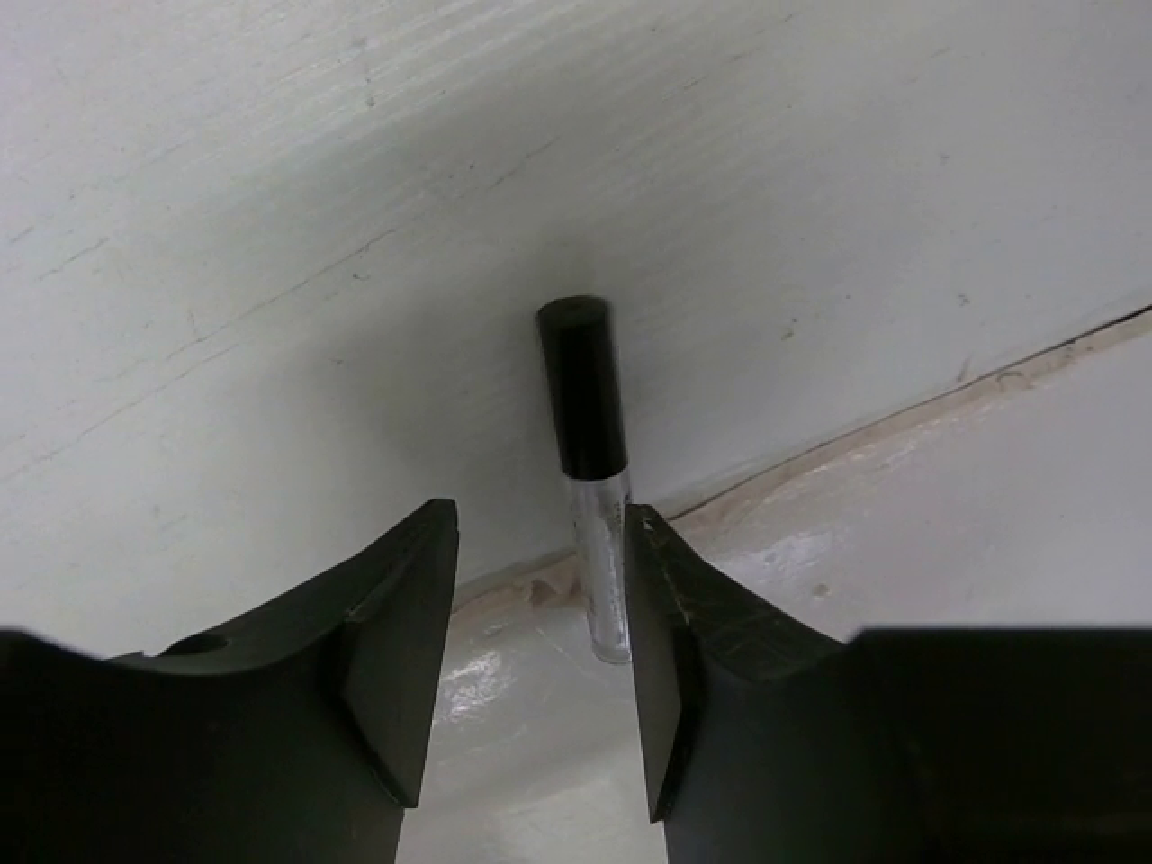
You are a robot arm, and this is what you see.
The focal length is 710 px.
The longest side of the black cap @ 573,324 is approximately 3.6 centimetres.
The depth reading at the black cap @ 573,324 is 12.7 centimetres.
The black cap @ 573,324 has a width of 1.3 centimetres.
